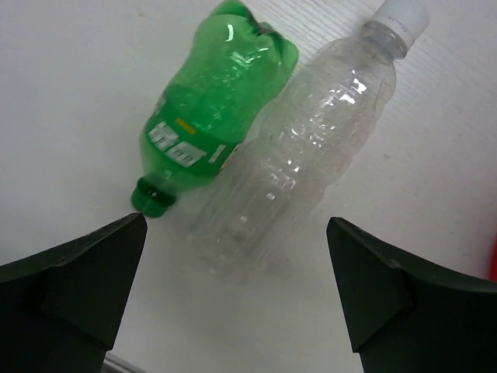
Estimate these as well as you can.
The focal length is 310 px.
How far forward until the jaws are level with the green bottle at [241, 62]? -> 0.105 m
